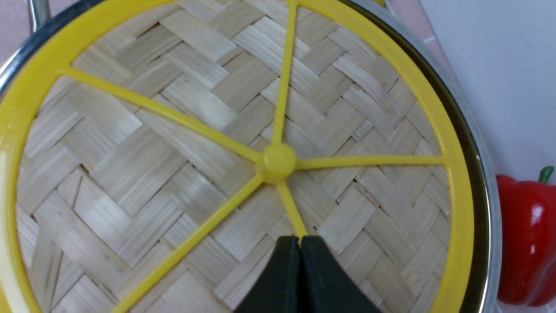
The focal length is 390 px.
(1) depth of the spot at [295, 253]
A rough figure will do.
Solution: 10 centimetres
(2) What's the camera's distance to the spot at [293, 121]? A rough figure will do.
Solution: 20 centimetres
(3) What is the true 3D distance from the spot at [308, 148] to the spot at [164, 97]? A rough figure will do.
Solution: 7 centimetres
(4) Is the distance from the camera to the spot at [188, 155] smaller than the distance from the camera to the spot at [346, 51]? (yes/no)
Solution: yes
